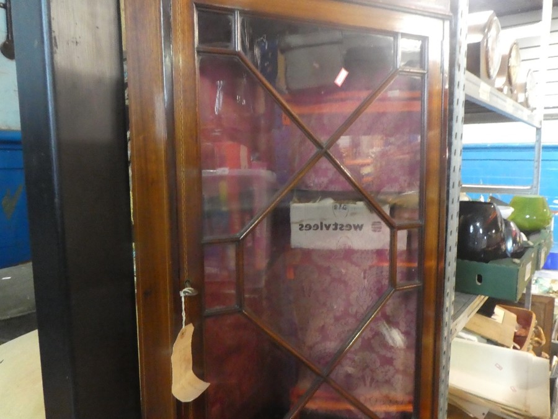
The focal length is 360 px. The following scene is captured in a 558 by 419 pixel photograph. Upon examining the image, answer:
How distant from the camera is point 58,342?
408 millimetres

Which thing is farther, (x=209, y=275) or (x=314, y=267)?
(x=314, y=267)

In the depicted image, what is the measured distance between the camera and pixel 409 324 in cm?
60

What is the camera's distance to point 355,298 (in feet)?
1.93

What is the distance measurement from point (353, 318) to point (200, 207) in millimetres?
315

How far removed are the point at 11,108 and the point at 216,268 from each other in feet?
2.22

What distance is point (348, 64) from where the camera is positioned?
53cm

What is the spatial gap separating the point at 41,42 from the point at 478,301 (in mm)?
940

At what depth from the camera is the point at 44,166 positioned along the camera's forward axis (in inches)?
15.3

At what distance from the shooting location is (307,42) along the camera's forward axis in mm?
503

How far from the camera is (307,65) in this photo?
0.52 meters

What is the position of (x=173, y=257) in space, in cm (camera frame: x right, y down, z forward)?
(-13, 6, 43)

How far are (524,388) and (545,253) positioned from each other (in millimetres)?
470

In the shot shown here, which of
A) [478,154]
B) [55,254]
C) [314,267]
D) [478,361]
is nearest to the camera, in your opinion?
[55,254]

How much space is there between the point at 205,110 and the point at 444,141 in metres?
0.36

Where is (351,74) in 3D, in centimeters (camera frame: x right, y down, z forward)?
(11, -20, 54)

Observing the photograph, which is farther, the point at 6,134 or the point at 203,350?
the point at 6,134

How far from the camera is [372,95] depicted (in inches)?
20.9

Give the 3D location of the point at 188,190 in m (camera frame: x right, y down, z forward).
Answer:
(-0.11, -0.02, 0.43)

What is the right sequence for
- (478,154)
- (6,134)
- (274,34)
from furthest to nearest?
(478,154)
(6,134)
(274,34)

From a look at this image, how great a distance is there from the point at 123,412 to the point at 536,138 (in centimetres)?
175

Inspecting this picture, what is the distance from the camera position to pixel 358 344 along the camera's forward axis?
59cm

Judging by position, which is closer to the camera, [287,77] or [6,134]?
[287,77]
